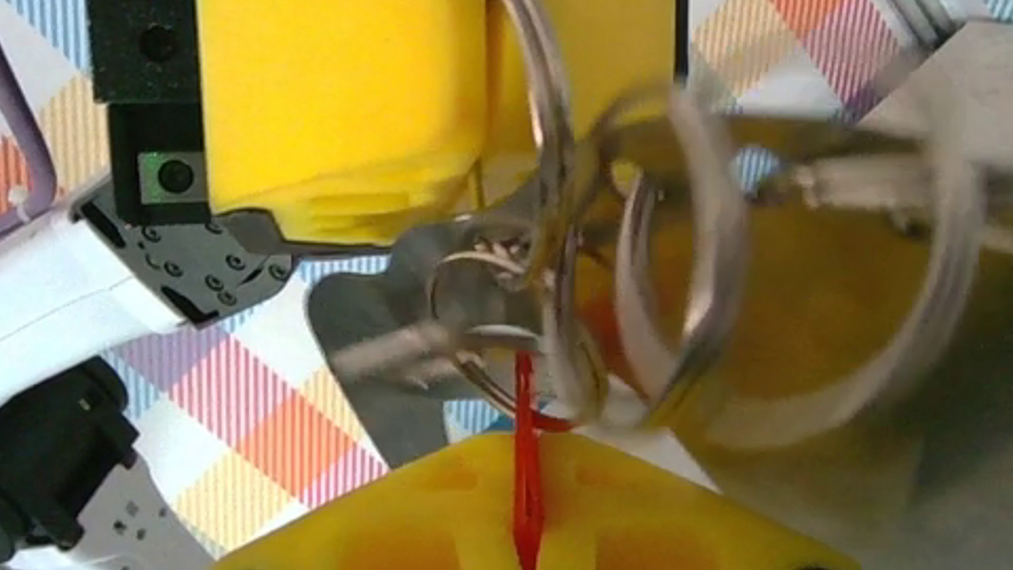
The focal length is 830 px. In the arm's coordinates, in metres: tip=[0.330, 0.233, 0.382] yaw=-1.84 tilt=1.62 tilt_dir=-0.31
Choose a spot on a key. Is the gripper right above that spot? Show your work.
Key: pixel (524, 450)
Spot straight below the gripper: (526, 480)
Gap right in the picture ≈ 0.007 m
Gap up in the picture ≈ -0.010 m (as if seen from straight overhead; perspective puts the point's pixel above the landing spot)
Picture right, in the arm's axes = (cos(yaw), sin(yaw)) = (cos(-1.84), sin(-1.84)) = (-0.266, -0.964)
Picture up, in the arm's axes = (-sin(yaw), cos(yaw)) = (0.964, -0.266)
Move = gap right · picture right + gap up · picture up = 0.007 · (-0.266, -0.964) + (-0.010) · (0.964, -0.266) = (-0.012, -0.004) m
Target = tip + move = (0.330, 0.233) + (-0.012, -0.004) = (0.318, 0.229) m
Length of the move = √((-0.012)² + (-0.004)²) = 0.013 m
Lined up (within 0.02 m)? 0.013 < 0.02, so yes
